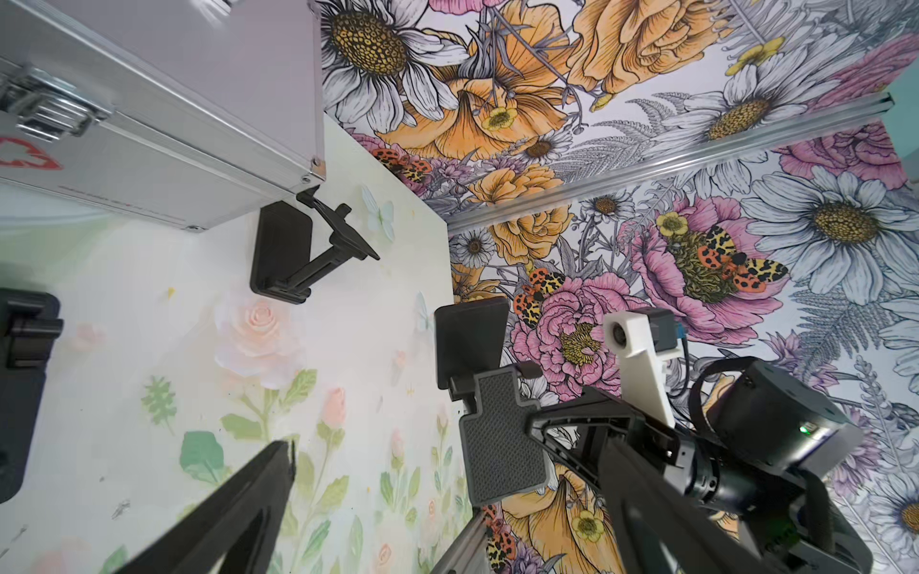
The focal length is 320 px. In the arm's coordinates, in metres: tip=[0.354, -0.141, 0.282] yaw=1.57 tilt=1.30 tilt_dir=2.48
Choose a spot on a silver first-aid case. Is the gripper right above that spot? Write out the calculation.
Silver first-aid case: pixel (161, 100)
Spot straight below the gripper: (44, 440)
Gap right in the image ≈ -0.052 m, after correcting for the viewing angle (in raw pixels, the point is right of the landing spot)
Gap up in the image ≈ 0.150 m
Image right, in the arm's axes = (cos(yaw), sin(yaw)) = (cos(1.57), sin(1.57)) = (0.001, 1.000)
Image up, in the arm's axes = (-sin(yaw), cos(yaw)) = (-1.000, 0.001)
Move = gap right × image right + gap up × image up = -0.052 × (0.001, 1.000) + 0.150 × (-1.000, 0.001) = (-0.150, -0.052) m
New position = tip + move = (0.354, -0.141) + (-0.150, -0.052) = (0.204, -0.193) m
Distance to move = √((-0.150)² + (-0.052)²) = 0.159 m
Lined up (within 0.02 m)? 0.159 ≥ 0.02, so no
